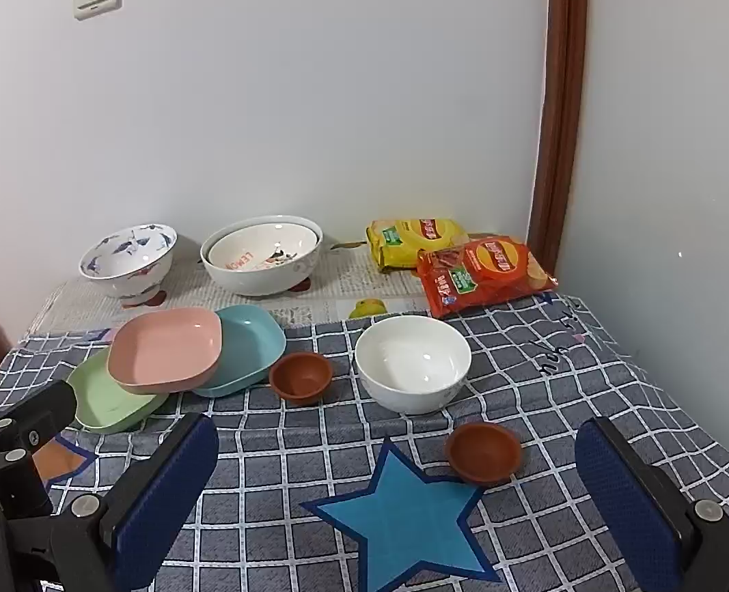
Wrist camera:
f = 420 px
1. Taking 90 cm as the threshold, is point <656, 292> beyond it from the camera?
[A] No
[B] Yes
A
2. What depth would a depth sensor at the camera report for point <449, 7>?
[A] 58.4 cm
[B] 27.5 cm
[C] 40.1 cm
A
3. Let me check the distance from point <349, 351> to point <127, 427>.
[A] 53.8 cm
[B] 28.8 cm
B
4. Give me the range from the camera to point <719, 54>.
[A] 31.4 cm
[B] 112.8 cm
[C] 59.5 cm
A
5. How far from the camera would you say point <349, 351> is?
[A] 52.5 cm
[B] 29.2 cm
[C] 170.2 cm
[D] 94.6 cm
A
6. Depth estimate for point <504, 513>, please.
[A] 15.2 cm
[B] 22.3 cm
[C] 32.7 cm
C
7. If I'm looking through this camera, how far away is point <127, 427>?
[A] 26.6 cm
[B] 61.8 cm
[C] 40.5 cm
C
